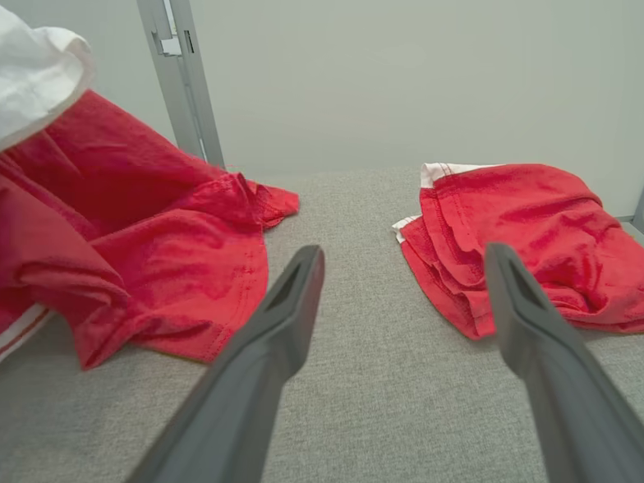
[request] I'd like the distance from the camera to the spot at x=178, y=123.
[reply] 76.1 centimetres.
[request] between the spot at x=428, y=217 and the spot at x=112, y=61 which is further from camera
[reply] The spot at x=112, y=61.
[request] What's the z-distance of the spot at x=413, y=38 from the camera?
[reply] 67.7 centimetres.
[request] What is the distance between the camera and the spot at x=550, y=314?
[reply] 7.5 centimetres.
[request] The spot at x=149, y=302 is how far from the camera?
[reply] 28.0 centimetres.
